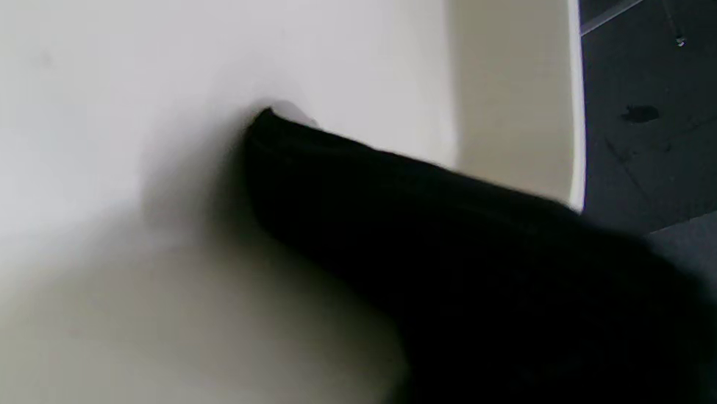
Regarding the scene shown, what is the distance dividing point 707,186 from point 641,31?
0.90 meters

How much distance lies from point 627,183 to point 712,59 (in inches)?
30.09

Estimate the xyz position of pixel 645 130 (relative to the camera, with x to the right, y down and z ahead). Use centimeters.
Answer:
(155.1, -39.5, 235.1)

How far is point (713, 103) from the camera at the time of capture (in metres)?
2.28

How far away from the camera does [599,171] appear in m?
2.40

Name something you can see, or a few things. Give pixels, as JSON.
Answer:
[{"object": "tray", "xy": [71, 100]}]

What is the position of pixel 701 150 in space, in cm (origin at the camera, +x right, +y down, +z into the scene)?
(178.1, -27.6, 228.7)

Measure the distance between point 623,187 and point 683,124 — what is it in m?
0.43

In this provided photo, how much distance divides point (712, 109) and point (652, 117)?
0.27 m

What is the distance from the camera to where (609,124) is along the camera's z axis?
2.38 m

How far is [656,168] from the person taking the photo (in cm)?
234.0

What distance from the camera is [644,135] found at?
2351 mm

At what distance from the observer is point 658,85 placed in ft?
7.66

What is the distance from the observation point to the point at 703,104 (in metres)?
2.29

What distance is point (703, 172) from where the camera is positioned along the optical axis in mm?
2284
